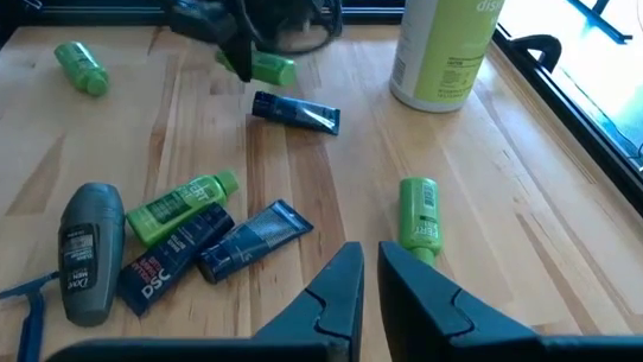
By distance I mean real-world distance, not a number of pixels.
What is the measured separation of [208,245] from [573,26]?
312.3cm

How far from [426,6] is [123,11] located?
1.448 feet

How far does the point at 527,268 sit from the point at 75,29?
2.161 ft

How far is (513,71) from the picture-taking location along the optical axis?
1.847ft

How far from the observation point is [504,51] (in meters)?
0.60

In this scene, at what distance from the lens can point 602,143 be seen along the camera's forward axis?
44.3cm

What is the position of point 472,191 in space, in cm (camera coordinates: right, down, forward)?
(16.1, 1.1, 39.9)

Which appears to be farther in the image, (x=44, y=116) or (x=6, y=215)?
(x=44, y=116)

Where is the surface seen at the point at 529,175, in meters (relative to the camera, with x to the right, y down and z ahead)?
(0.235, -0.007, 0.420)

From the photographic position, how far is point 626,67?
2230 mm

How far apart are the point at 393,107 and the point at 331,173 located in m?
0.14

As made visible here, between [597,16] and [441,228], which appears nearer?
[441,228]

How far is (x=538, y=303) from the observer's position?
12.42 inches

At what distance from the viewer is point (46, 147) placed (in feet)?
1.34

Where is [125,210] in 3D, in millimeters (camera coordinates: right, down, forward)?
(-181, 28, 361)

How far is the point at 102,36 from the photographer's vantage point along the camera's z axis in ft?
1.83

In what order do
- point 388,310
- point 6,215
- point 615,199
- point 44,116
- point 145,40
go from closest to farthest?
point 388,310 → point 6,215 → point 615,199 → point 44,116 → point 145,40

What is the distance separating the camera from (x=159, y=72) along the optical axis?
0.51 m

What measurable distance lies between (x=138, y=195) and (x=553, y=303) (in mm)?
390

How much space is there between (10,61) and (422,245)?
0.56 metres

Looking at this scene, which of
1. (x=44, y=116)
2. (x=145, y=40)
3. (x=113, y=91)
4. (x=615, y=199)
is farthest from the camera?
(x=145, y=40)

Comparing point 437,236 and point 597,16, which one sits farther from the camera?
point 597,16

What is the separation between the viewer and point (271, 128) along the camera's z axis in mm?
448
